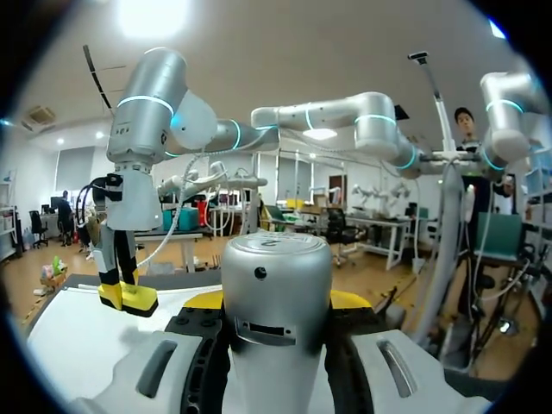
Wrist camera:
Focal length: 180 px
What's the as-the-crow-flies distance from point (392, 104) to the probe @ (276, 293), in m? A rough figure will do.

around 0.57m

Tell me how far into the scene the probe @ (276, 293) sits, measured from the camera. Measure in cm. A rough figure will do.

around 6cm

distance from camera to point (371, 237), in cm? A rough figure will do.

around 329cm

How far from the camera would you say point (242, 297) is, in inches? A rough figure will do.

around 3in

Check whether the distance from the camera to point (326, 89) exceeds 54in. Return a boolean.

true

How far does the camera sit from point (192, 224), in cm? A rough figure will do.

around 131cm

